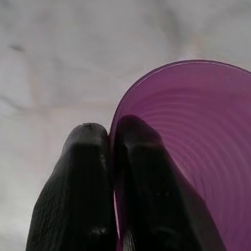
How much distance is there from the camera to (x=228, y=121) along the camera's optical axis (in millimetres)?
132

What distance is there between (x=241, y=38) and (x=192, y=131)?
0.758 metres

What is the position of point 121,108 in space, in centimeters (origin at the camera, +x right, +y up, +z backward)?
(-0.2, 0.5, -9.9)

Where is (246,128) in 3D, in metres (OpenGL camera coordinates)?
(0.047, -0.001, -0.131)

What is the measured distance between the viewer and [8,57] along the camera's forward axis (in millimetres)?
766

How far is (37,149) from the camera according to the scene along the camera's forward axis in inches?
29.78

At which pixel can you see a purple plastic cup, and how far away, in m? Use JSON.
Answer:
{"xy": [236, 181], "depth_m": 0.135}

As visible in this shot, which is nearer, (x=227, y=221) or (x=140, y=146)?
(x=140, y=146)

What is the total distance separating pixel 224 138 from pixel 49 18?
28.90 inches

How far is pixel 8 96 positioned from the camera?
2.501 ft

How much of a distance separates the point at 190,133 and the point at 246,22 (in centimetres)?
77.9

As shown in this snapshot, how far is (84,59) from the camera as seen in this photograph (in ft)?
2.527

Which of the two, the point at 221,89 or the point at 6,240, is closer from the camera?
the point at 221,89

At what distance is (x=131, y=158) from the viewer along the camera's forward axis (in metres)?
0.071

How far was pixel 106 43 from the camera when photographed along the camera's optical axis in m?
0.775

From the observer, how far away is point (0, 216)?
75.1cm

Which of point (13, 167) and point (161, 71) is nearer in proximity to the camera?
point (161, 71)

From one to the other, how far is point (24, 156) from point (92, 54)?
306 mm
